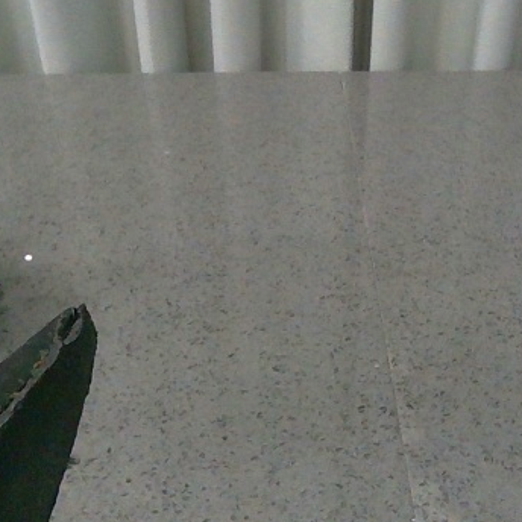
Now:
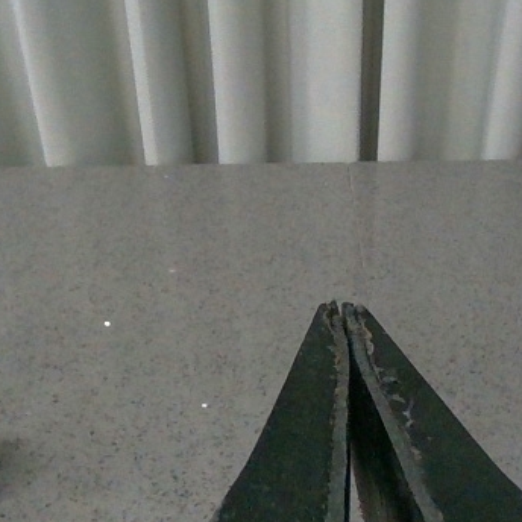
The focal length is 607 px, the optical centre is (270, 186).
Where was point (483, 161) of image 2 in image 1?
[473, 71]
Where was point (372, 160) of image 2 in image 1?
[364, 70]
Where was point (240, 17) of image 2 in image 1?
out of view
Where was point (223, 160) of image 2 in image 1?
[218, 68]
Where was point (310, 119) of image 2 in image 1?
[304, 28]
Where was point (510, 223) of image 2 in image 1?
[497, 118]
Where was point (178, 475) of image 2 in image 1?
[172, 302]
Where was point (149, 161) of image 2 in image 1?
[145, 70]
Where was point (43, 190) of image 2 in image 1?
[40, 92]
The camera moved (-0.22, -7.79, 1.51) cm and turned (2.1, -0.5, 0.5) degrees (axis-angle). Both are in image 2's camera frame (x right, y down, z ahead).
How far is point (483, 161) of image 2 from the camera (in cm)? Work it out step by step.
In image 1: (473, 71)
Lens distortion: small
With the camera's turn undone = (473, 71) rotated by (-2.1, 0.5, -0.5) degrees = (477, 92)
Parallax in y = 92 - 161 = -69 px
Pixels from centre = 92 - 186 = -94 px
Depth = (focal length * move down - pixels from centre * move ahead) / parallax = (607 * (-7.79) - (-94) * 1.51) / (-69) = (-4728.53 - (-141.94)) / (-69) = -4586.59 / (-69) = 66.5 cm
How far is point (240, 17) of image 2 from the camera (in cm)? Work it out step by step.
In image 1: out of view, so can't triangulate
Depth by eye ≈ 61.2 cm
